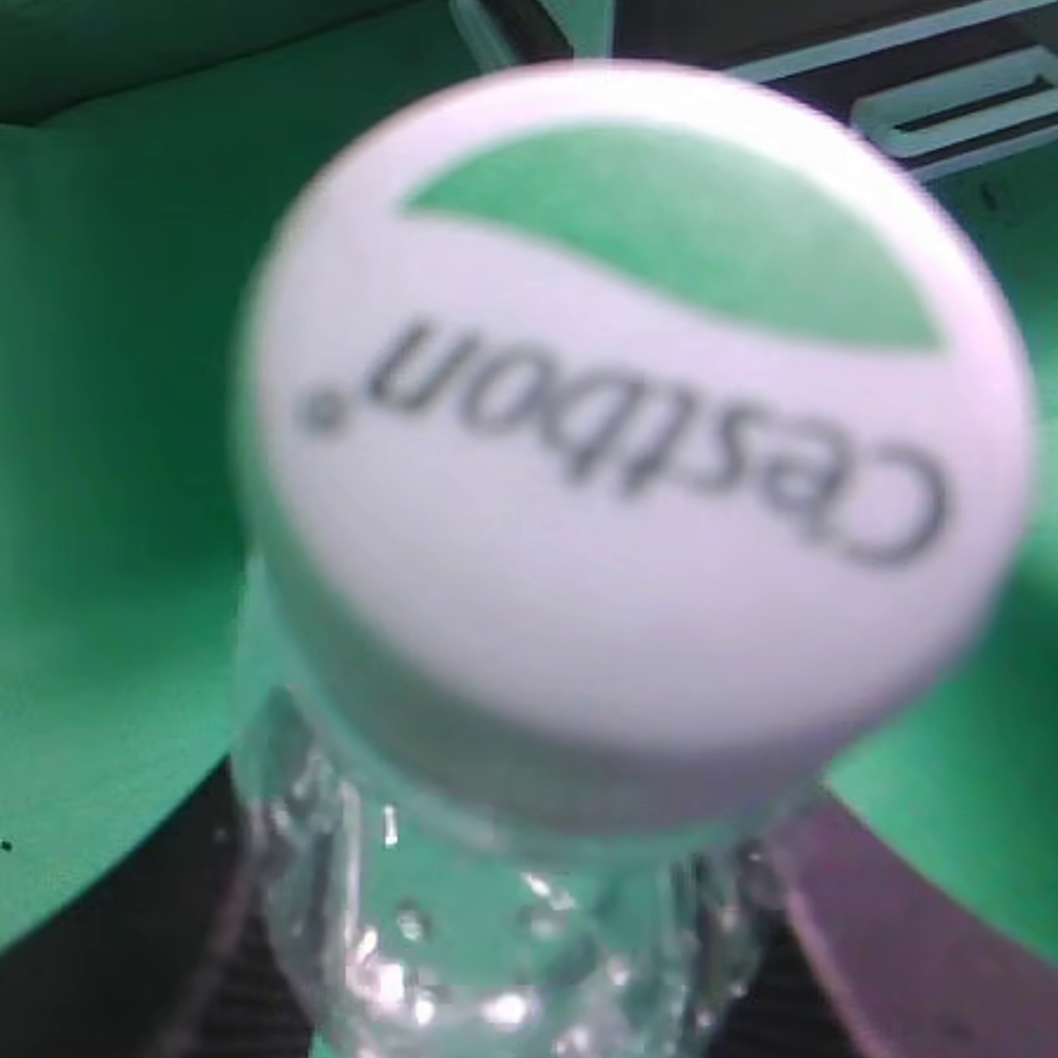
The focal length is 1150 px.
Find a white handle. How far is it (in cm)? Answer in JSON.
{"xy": [894, 118], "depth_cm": 52.9}
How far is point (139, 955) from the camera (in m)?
0.07
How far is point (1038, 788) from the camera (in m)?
0.41
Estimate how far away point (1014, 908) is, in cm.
38.9
